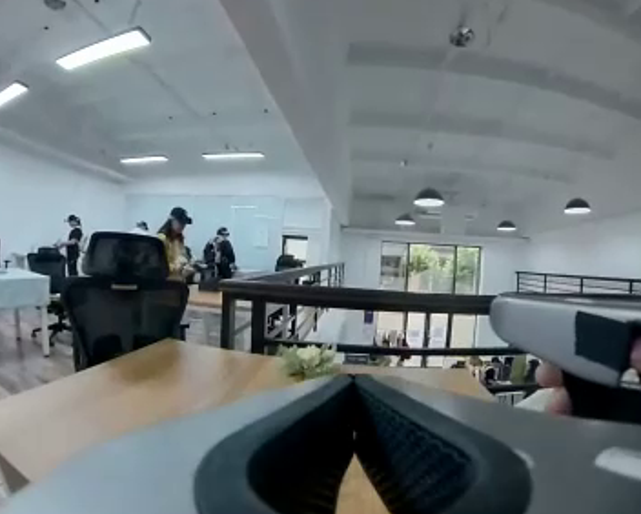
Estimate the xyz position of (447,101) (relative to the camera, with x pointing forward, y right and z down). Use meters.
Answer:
(3.534, 1.871, -2.391)

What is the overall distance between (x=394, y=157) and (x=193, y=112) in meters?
4.065

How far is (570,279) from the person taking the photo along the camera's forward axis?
4941 mm

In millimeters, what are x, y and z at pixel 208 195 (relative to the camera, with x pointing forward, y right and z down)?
(5733, -2422, -1289)

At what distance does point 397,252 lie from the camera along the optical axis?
20.503ft

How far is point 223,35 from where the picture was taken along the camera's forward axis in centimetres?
275.6

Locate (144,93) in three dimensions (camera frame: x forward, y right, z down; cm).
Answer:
(385.7, -299.8, -264.5)

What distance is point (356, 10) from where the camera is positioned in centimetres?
227.6

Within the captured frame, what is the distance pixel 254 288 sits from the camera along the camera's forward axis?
1.143 m

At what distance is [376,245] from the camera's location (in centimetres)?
635.8

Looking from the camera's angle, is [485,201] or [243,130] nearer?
[243,130]

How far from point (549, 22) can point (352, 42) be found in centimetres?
227.4

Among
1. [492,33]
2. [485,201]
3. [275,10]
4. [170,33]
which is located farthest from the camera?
[485,201]

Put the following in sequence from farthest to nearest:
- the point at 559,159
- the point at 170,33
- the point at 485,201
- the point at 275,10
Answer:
the point at 485,201
the point at 559,159
the point at 170,33
the point at 275,10

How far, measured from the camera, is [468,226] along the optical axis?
6.108 meters

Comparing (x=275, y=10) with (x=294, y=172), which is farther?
(x=294, y=172)

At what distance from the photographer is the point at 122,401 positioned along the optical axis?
59.2cm

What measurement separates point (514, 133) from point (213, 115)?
5497 millimetres

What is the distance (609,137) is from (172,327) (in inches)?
261.33

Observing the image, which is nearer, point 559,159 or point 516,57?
point 516,57

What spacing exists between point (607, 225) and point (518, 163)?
2840 mm

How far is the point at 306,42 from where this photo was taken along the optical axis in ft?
4.992

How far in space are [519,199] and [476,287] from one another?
2.519 metres
